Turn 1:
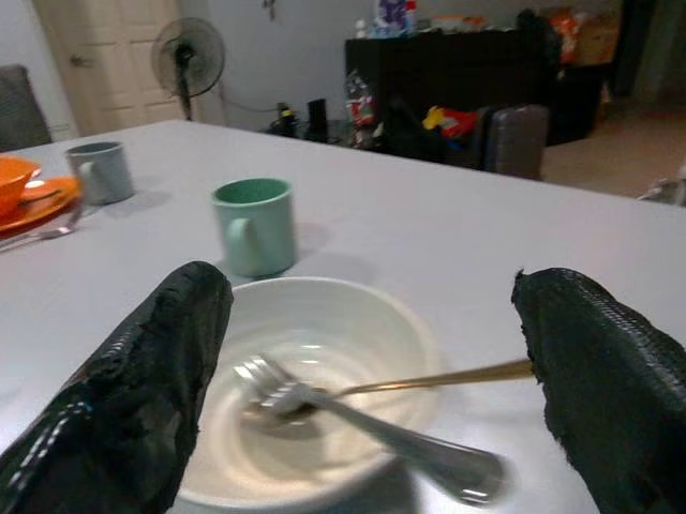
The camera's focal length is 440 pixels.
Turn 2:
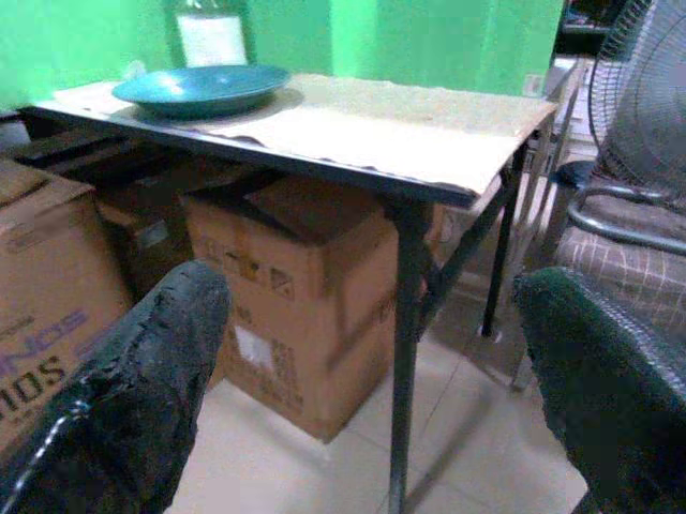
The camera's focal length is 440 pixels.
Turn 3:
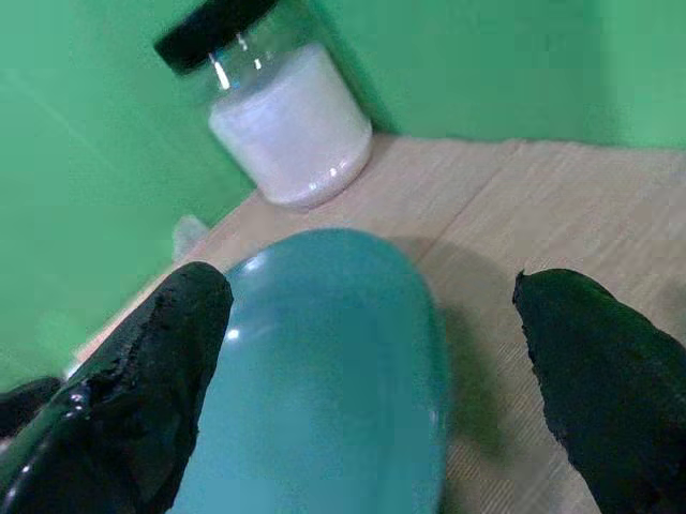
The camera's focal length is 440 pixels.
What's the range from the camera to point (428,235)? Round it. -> 24 cm
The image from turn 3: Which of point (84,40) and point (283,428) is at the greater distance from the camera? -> point (84,40)
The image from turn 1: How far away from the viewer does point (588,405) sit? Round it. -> 7 cm
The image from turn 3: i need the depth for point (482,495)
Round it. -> 14 cm
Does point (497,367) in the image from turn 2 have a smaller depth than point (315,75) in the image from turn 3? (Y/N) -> N
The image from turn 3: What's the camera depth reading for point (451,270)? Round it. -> 21 cm
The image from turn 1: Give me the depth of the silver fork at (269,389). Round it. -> 26 cm
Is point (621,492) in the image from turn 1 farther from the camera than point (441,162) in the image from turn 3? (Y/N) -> N
